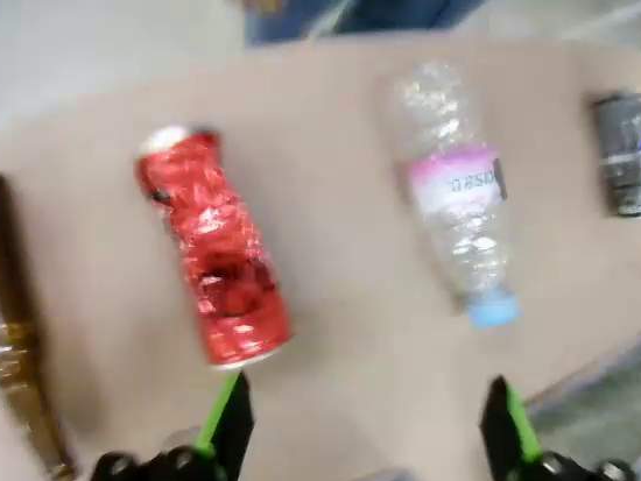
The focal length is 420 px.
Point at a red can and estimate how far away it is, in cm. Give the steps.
Pixel: (242, 317)
Edges: (182, 255), (255, 227)
Apparent span = √((255 - 182)² + (255 - 227)²) = 78 px
Real span ≈ 4.1 cm
Depth = focal length × real span / apparent span = 420 × 4.1 / 78 = 22.1 cm
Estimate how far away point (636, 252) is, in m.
0.340
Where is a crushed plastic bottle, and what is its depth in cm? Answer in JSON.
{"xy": [452, 169], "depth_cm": 23.0}
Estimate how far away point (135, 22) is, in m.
0.915
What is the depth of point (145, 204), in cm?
23.8
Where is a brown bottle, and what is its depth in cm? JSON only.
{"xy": [0, 317], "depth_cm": 18.5}
